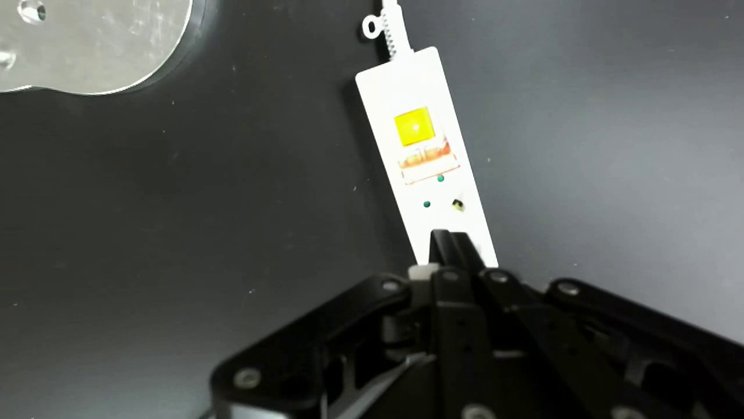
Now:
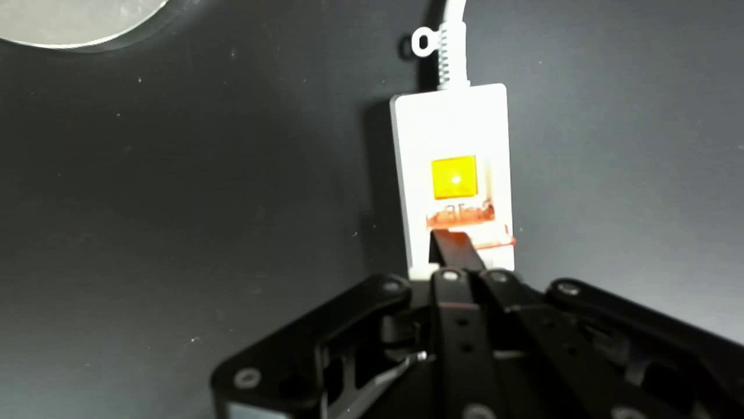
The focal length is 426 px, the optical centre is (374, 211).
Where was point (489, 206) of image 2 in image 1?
[446, 143]
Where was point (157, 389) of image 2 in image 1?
[232, 333]
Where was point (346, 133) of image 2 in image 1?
[331, 110]
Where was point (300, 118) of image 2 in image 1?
[294, 106]
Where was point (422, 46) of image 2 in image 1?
[371, 30]
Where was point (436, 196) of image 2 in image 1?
[404, 144]
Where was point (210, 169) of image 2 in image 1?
[236, 159]
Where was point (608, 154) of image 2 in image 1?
[549, 83]
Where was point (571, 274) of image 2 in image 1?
[540, 189]
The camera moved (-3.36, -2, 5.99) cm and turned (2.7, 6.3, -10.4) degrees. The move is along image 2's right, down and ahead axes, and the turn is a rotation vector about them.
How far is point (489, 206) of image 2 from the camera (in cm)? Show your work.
Same point in image 1: (446, 143)
Lens distortion: small
Corrected for the turn = (446, 143) rotated by (-2.7, -6.3, 10.4) degrees = (408, 174)
Parallax in x = 408 - 489 = -81 px
Pixels from centre = 408 - 374 = 34 px
Depth = (focal length * move right - pixels from centre * move ahead) / parallax = (426 * (-3.36) - 34 * 5.99) / (-81) = (-1431.36 - 203.66) / (-81) = -1635.02 / (-81) = 20.2 cm
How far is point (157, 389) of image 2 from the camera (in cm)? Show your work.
Same point in image 1: (232, 333)
Lens distortion: small
Corrected for the turn = (232, 333) rotated by (-2.7, -6.3, 10.4) degrees = (152, 327)
Parallax in y = 327 - 389 = -62 px
Pixels from centre = 327 - 211 = 116 px
Depth = (focal length * move down - pixels from centre * move ahead) / parallax = (426 * (-2) - 116 * 5.99) / (-62) = (-852 - 694.84) / (-62) = -1546.84 / (-62) = 24.9 cm
